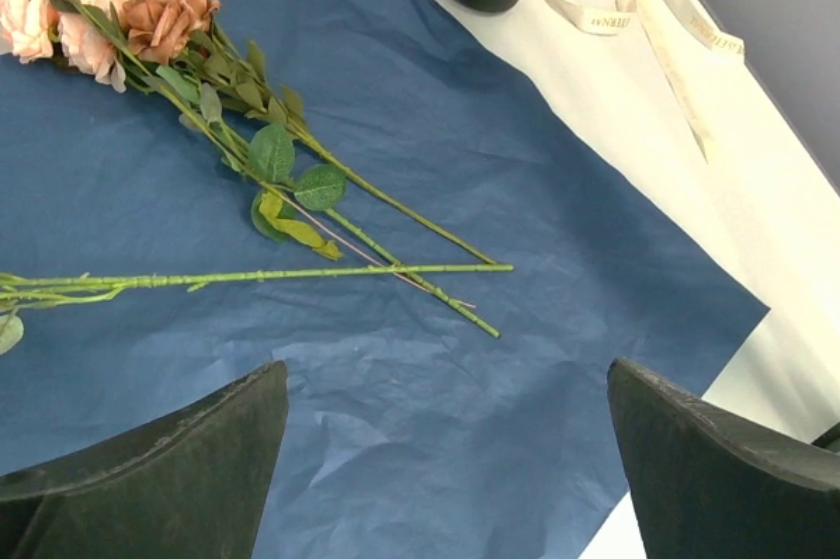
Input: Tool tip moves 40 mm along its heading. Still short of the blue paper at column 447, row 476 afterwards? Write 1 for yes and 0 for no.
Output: 1
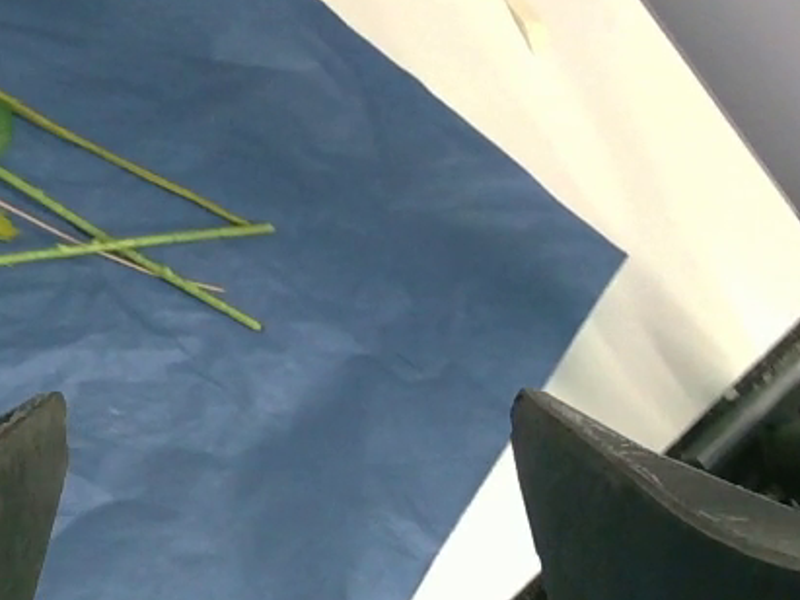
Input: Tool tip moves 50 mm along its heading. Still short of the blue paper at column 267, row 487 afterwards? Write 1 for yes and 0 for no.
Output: 1
